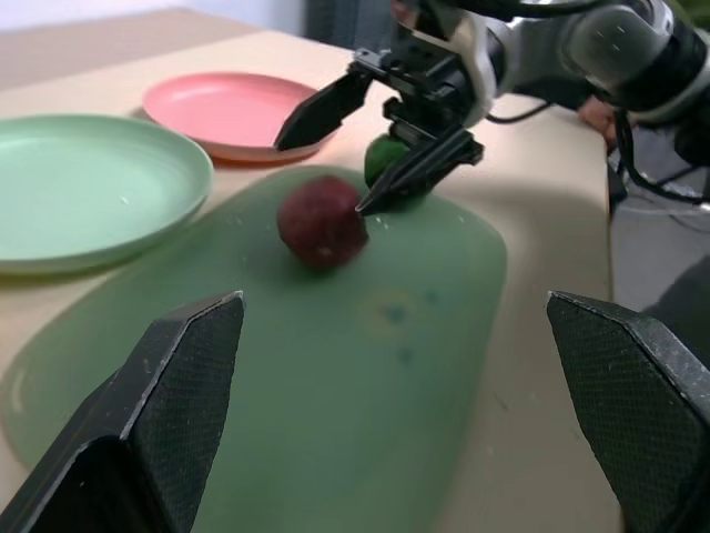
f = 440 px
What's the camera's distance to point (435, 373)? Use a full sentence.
From where the picture was taken, point (435, 373) is about 22.9 centimeters away.

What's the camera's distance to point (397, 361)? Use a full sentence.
From where the picture was taken, point (397, 361) is about 23.2 centimeters away.

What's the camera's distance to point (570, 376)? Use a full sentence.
From where the picture was taken, point (570, 376) is about 9.1 centimeters away.

